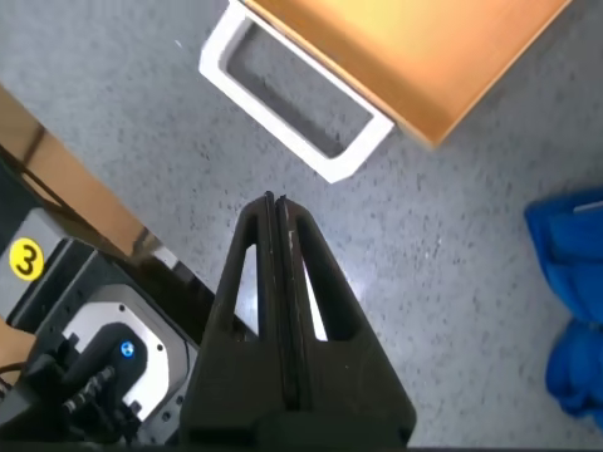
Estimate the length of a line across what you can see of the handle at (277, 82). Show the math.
Actual size ~ 14.6 cm
Edge pixels: (213, 29), (367, 157)
Size in the image = sqrt((367 - 213)**2 + (157 - 29)**2) = 200 px
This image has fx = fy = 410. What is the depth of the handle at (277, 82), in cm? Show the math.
Depth = focal length * actual size / size in the image = 410 * 14.6 / 200 = 29.9 cm
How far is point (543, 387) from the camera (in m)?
0.283
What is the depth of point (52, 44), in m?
0.397
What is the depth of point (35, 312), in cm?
48.2
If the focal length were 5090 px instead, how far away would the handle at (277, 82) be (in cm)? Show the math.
Depth = focal length * actual size / size in the image = 5090 * 14.6 / 200 = 371.6 cm
